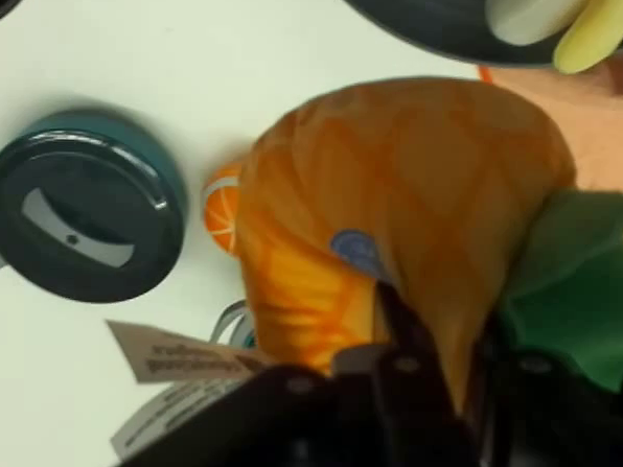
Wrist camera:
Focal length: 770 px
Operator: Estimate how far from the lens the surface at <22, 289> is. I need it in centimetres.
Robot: 48.1
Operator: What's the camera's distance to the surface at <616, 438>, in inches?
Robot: 4.0
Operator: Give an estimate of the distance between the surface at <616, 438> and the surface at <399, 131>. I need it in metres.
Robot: 0.084
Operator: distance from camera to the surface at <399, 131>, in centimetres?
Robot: 16.6
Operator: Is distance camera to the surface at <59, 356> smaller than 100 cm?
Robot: Yep.
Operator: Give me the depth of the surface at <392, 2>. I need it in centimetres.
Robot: 35.9
